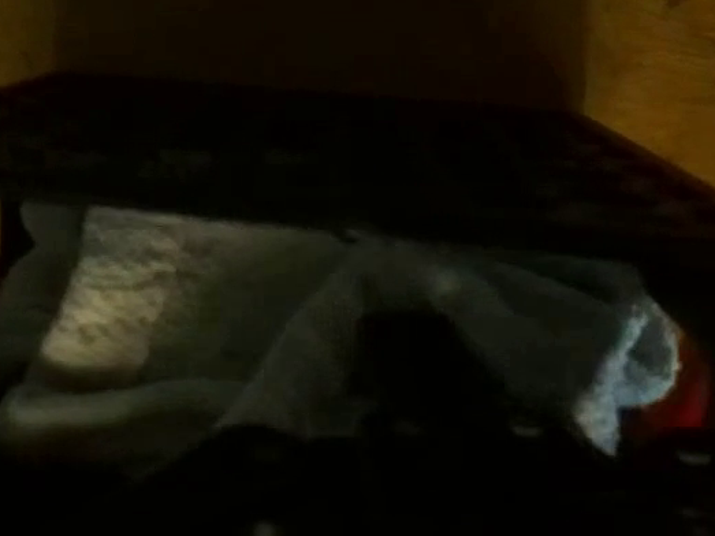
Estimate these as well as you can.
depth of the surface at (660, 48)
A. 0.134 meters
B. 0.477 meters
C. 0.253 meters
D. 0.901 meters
C
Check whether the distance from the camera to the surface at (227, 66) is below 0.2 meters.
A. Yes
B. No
B
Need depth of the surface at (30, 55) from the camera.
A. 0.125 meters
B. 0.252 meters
B
